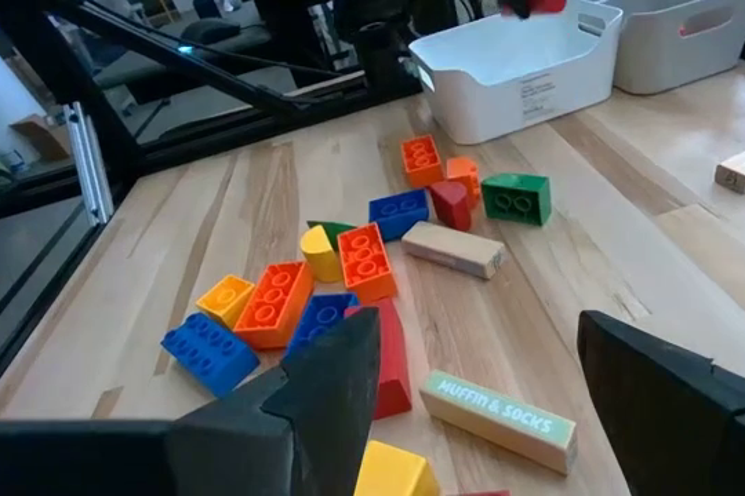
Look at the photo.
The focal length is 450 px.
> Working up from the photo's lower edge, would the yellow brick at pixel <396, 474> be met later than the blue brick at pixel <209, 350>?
no
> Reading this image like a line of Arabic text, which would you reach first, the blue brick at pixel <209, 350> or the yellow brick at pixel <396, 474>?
the yellow brick
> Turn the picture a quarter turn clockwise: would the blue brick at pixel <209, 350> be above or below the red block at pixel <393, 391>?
above
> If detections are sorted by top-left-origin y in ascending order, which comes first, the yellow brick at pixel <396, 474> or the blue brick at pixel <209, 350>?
the blue brick
